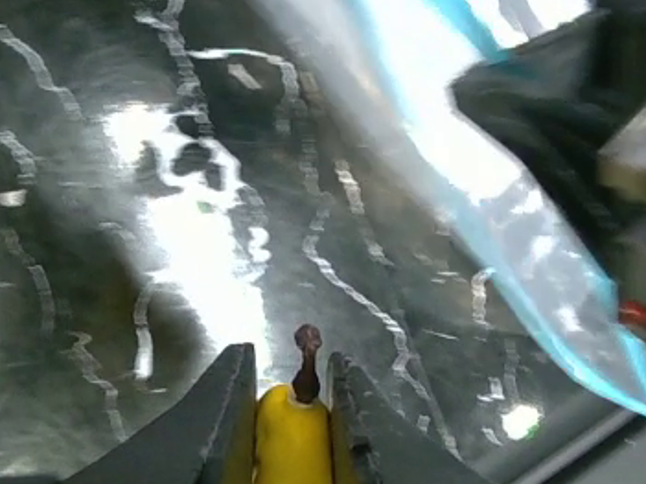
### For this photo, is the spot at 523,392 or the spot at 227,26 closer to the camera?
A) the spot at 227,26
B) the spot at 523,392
A

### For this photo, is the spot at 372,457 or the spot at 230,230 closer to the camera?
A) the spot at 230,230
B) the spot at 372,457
B

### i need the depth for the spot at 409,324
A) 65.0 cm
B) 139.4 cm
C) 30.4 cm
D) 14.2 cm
C

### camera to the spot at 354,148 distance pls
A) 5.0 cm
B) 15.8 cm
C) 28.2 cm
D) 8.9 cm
C

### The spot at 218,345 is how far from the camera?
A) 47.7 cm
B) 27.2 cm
B

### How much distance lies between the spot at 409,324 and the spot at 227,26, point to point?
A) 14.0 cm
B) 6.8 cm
A

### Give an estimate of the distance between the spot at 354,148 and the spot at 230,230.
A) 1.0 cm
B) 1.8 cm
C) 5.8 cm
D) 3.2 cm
C

